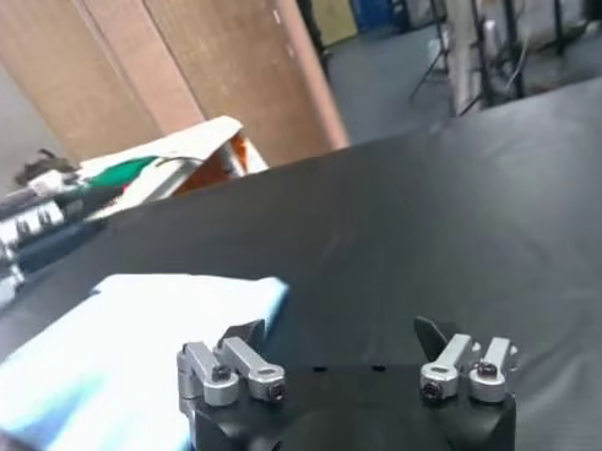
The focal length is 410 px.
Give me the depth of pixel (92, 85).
approximately 214.3 centimetres
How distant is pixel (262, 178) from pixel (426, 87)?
approximately 309.6 centimetres
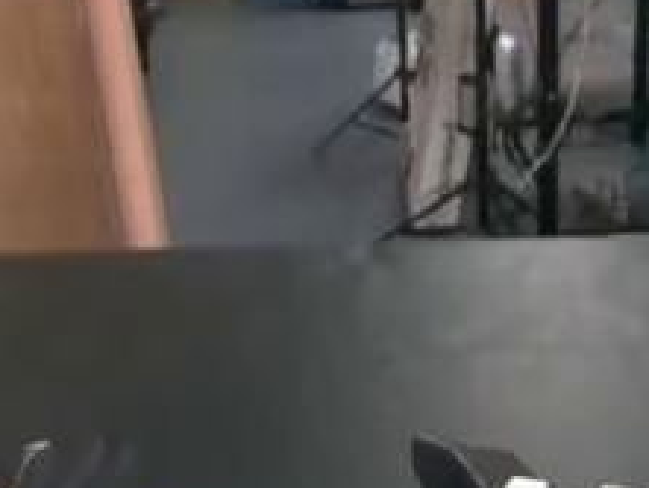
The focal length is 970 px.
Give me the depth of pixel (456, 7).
approximately 244.8 centimetres
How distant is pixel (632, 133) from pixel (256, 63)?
approximately 208.7 centimetres
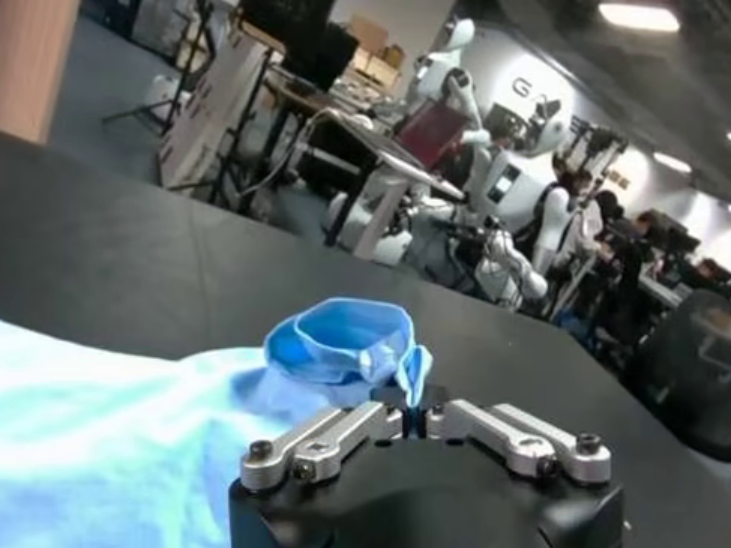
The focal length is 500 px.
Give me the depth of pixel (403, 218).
approximately 211.7 centimetres
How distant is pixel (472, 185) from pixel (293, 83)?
approximately 100.5 centimetres
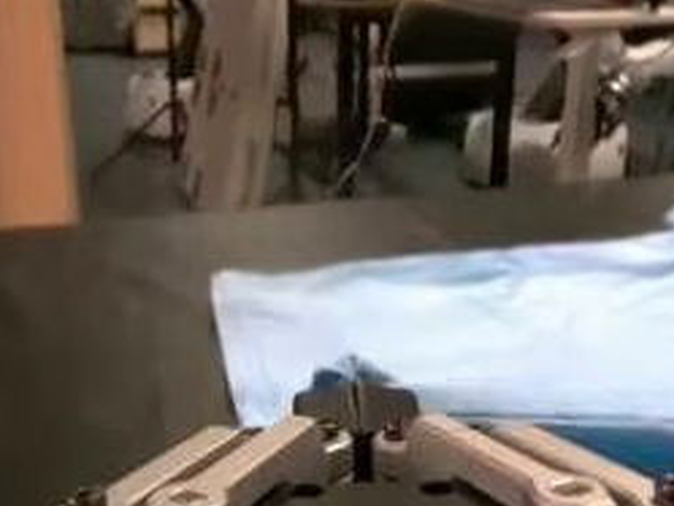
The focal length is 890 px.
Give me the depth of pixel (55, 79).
approximately 142.4 centimetres
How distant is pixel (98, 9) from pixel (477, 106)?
approximately 287.3 centimetres
